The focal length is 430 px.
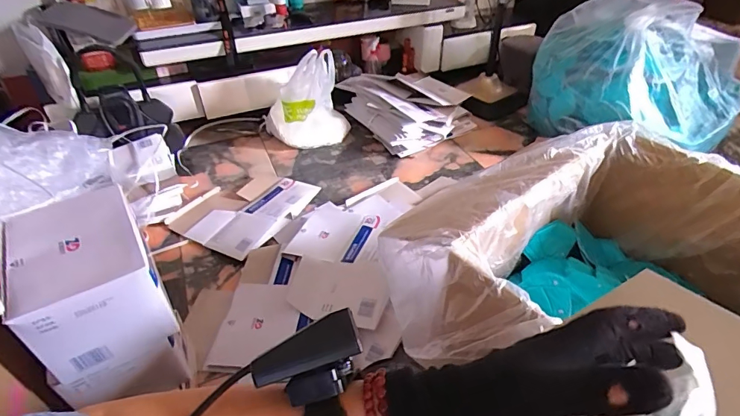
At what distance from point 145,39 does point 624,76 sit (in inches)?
70.25

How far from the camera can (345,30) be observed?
1925mm

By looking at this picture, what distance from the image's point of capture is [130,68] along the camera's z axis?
1673 mm

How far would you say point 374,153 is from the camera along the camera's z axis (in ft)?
5.94

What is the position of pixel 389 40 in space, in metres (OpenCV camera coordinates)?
(0.094, -0.798, 2.072)

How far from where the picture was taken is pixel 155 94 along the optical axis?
173.9cm

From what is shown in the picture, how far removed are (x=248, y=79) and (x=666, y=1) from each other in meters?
1.63

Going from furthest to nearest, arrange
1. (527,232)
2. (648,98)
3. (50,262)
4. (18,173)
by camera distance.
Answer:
(648,98), (18,173), (527,232), (50,262)

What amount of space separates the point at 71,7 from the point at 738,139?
271.5 cm

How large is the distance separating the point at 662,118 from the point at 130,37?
6.612 feet

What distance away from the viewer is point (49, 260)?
27.46 inches

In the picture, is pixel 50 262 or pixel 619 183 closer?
pixel 50 262

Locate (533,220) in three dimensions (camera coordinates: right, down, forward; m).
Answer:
(0.304, 0.023, 0.807)

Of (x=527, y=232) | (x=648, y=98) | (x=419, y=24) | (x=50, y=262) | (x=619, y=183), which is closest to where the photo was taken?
(x=50, y=262)

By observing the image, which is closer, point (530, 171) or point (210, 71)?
point (530, 171)

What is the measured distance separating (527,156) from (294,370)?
752 millimetres

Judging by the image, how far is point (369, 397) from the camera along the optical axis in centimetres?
27.1

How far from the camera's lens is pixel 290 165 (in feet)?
5.66

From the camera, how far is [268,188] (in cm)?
160.2

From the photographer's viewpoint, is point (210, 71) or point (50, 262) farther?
point (210, 71)

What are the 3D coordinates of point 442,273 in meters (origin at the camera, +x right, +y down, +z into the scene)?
(0.111, 0.101, 0.663)

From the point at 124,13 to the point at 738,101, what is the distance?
2.43 m

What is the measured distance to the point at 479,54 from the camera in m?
2.25
